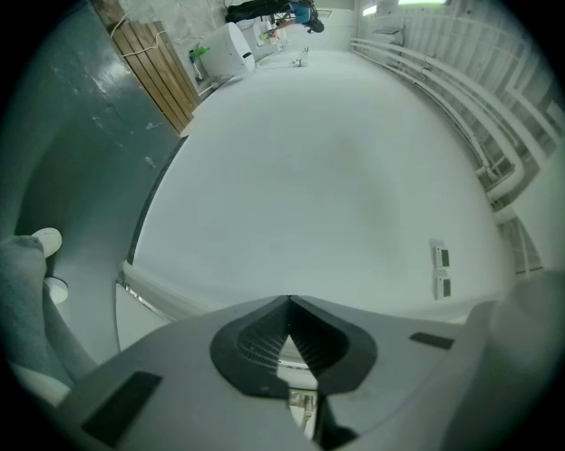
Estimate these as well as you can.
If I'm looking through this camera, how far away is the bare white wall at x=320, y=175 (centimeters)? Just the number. 55.1
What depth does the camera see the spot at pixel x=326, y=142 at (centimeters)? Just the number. 61.7
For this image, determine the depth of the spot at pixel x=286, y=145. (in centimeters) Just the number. 64.3
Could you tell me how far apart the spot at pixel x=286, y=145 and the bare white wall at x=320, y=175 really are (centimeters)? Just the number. 26.0
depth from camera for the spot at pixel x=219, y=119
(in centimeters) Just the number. 87.3
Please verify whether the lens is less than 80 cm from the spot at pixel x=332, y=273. Yes.
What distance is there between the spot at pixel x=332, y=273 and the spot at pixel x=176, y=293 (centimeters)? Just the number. 62.1
